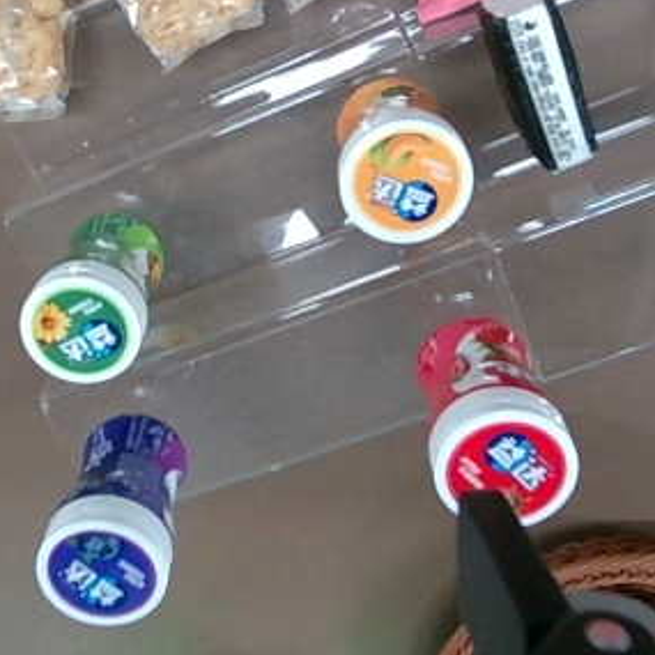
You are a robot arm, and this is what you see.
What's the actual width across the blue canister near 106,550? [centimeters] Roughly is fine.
5 centimeters
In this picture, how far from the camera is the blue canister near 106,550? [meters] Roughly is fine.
0.36 meters
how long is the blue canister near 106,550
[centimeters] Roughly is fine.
9 centimeters
